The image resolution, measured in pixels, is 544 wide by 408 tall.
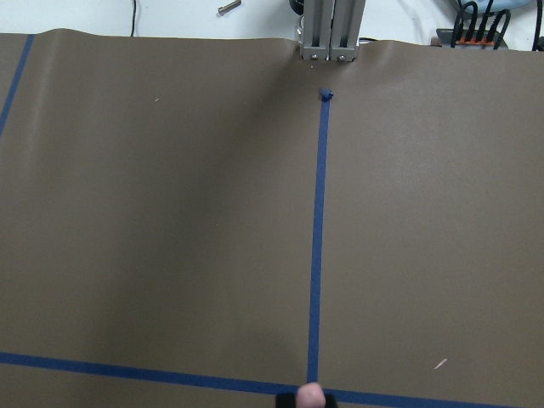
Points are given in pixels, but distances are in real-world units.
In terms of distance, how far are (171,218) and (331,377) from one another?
0.232 meters

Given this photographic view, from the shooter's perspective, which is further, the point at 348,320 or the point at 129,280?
the point at 129,280

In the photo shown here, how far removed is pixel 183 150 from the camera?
460 millimetres

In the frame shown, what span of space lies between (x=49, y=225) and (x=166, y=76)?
225 mm

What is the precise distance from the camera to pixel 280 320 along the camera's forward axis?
392 millimetres

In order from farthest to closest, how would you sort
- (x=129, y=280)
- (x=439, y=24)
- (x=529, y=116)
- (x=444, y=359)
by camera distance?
(x=439, y=24)
(x=529, y=116)
(x=129, y=280)
(x=444, y=359)

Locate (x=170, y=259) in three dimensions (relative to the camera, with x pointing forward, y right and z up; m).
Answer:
(0.419, -0.109, -0.061)

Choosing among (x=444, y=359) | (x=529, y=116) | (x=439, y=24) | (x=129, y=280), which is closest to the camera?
(x=444, y=359)

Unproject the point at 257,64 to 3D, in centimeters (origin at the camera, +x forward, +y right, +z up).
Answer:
(49.2, -2.0, 17.3)

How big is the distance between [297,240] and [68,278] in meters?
0.247

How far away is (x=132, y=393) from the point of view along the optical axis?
1.242 feet

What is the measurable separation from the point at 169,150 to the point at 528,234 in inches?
15.74

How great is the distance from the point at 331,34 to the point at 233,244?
0.258 m

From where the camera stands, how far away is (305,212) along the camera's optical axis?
42.7cm

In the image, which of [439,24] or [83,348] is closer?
[83,348]

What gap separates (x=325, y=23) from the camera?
16.64 inches

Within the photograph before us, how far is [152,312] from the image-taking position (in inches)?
15.84

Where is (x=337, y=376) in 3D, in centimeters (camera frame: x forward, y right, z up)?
(37.3, 6.1, -16.5)

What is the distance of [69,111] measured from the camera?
48.7cm

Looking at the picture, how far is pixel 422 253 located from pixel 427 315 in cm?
6.2

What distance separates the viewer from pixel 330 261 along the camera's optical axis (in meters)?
0.408

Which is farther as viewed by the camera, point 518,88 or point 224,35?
point 224,35

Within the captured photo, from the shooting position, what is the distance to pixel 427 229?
41.3 centimetres
